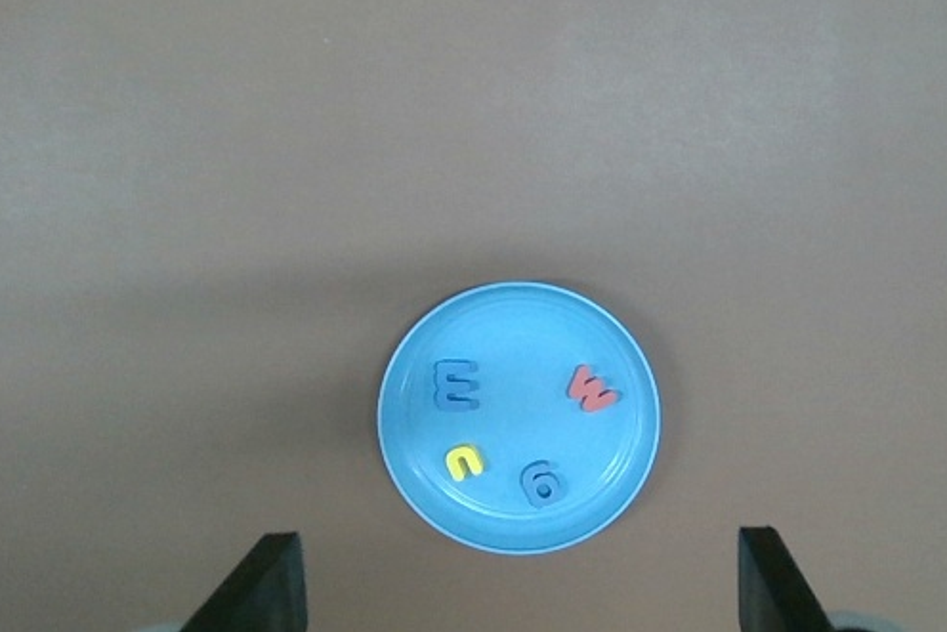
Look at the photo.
Question: gap between jaw tips and the blue plate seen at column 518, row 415?
Answer: 376 millimeters

